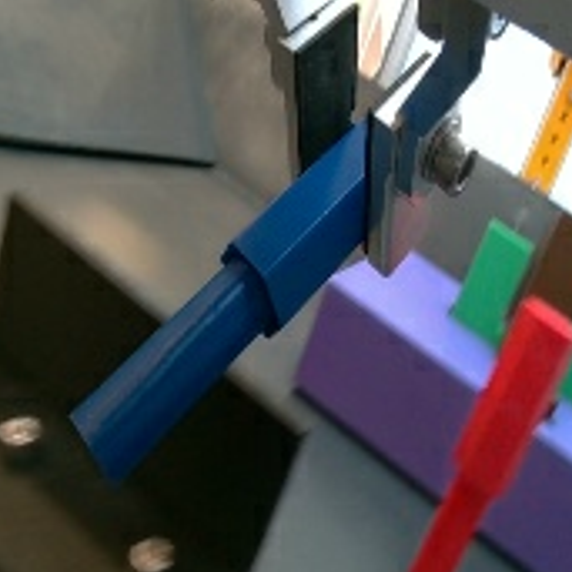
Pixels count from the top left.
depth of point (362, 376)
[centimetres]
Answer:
28 cm from the camera.
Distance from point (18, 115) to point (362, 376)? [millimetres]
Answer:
272 mm or so.
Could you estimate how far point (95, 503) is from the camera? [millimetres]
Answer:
That's 159 mm.
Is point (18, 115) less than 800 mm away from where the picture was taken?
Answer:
Yes.
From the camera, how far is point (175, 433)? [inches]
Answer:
The camera is 7 in from point (175, 433).
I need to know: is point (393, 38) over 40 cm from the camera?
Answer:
Yes.
